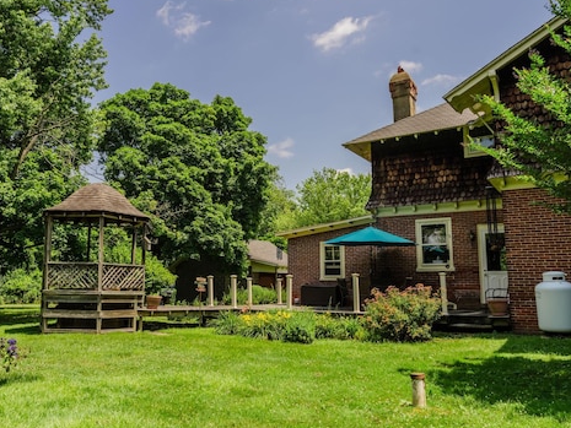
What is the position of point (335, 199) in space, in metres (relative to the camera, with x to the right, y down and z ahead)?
(4.33, -1.29, 42.27)

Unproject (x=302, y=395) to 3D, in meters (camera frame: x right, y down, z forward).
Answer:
(0.20, 2.20, 5.91)

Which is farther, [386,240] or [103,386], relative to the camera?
[386,240]

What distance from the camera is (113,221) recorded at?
1442cm

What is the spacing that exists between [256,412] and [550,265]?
8.56 meters

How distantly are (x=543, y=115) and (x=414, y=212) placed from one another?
5.29 m

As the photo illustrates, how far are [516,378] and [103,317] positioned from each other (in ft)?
32.9

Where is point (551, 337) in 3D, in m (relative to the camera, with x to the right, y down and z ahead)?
(5.58, 2.60, 10.54)

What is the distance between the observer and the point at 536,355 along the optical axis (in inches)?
339

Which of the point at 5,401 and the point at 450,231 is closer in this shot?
the point at 5,401

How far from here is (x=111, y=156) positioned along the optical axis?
25.4 metres

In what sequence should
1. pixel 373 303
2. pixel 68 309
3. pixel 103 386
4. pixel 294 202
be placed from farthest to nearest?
pixel 294 202 > pixel 68 309 > pixel 373 303 > pixel 103 386

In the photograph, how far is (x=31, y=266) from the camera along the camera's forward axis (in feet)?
63.9

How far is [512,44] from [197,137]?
18.6 m

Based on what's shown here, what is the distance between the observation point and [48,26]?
17.2 metres

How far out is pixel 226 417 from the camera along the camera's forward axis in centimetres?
493

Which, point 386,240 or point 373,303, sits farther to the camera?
point 386,240

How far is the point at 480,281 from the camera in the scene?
47.9ft

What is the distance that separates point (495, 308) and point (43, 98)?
55.0 ft

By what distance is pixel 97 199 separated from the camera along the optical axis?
13.5m

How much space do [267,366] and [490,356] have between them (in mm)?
3909

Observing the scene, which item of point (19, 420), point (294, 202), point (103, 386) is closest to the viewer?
point (19, 420)

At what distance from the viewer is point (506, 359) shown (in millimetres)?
8228
